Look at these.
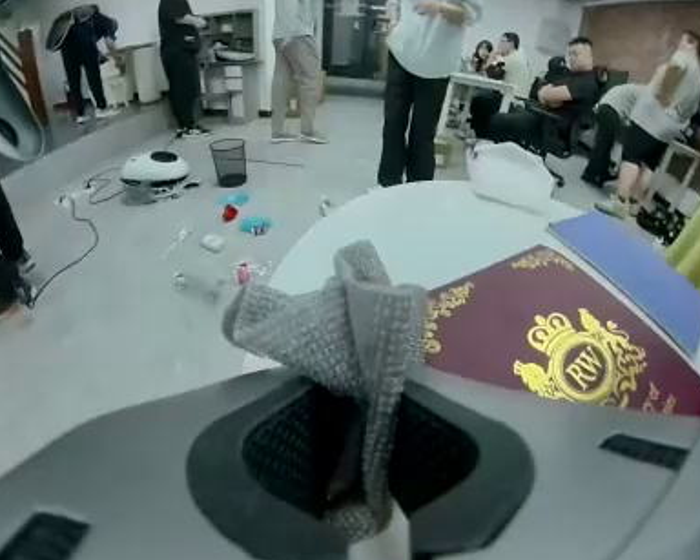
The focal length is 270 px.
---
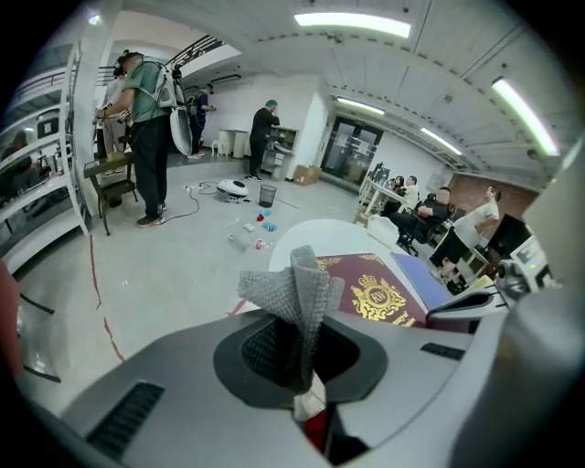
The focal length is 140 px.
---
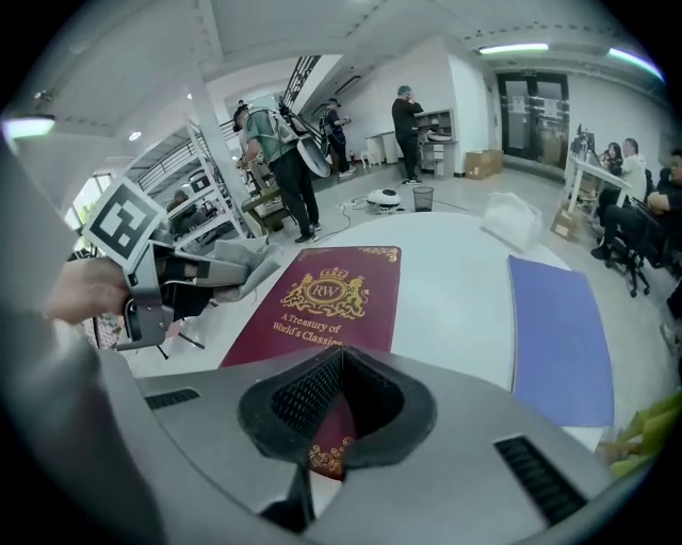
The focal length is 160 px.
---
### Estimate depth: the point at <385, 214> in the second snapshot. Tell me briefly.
257.6 cm from the camera.

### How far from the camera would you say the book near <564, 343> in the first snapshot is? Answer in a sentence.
It's 12.7 cm away.

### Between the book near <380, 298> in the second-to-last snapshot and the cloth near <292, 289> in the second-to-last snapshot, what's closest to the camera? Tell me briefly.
The cloth, by the look of it.

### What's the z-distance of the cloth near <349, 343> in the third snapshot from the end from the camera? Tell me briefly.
Somewhere near 8.5 cm.

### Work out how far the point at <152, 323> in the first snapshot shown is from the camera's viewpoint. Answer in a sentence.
It's about 91.3 cm away.

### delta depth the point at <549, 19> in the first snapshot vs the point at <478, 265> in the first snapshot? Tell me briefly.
239.9 cm more distance.

